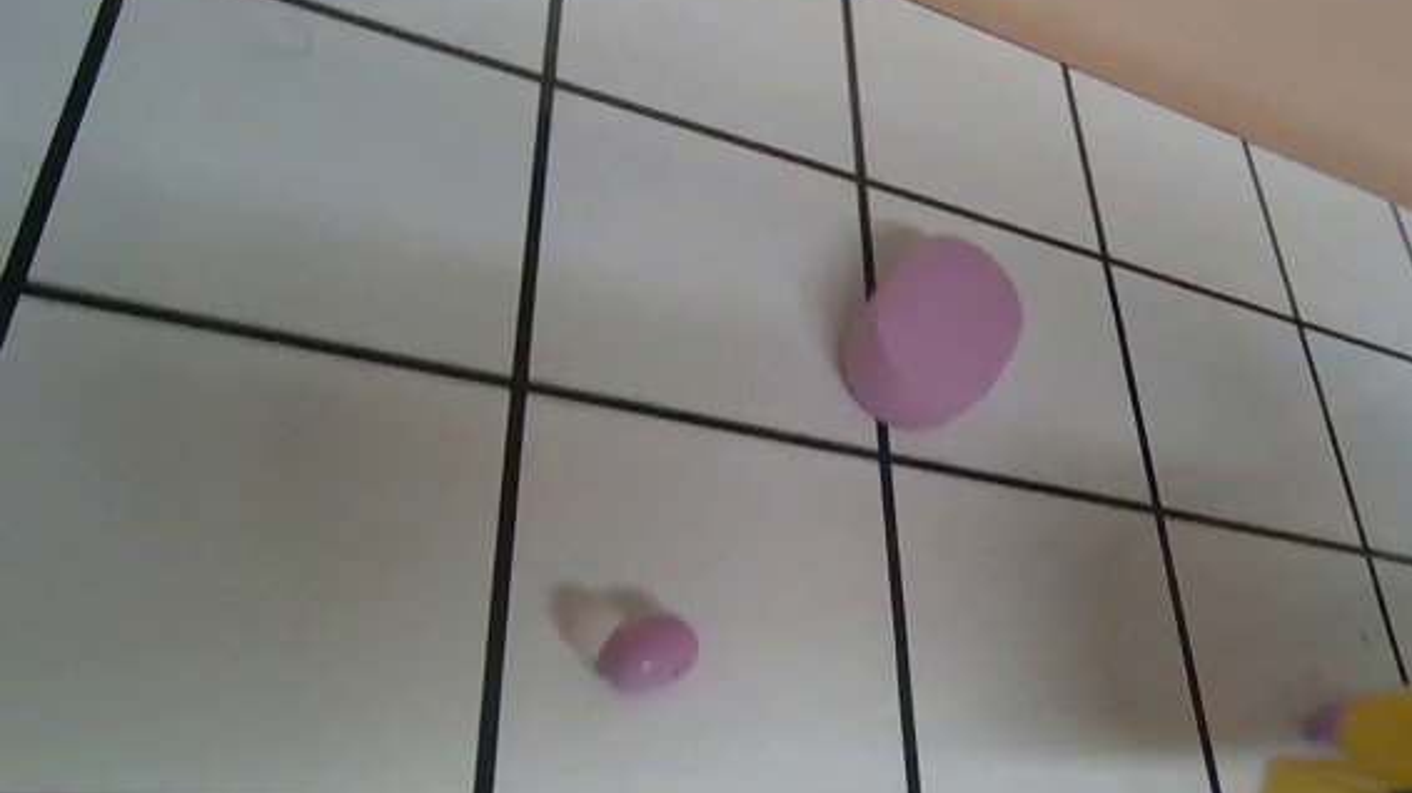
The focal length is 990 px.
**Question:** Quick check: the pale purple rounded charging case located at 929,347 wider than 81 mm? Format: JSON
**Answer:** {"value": false}

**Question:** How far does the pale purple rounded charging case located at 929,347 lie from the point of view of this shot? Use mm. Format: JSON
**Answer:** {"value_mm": 269}

